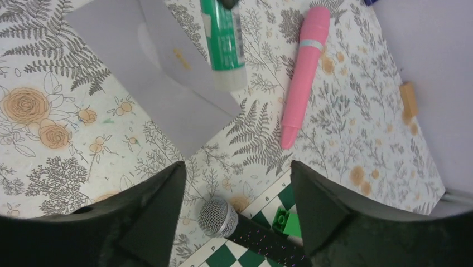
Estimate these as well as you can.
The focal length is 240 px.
Checking alignment with the microphone at (222, 223): does the arm go left or right?
[A] left [B] right
A
so is the envelope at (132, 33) left of the tool tip or what
[A] Yes [B] No
A
State the distance between the gripper fingertips and the glue stick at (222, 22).
[A] 16.8 centimeters [B] 11.7 centimeters [C] 5.6 centimeters [D] 8.1 centimeters
D
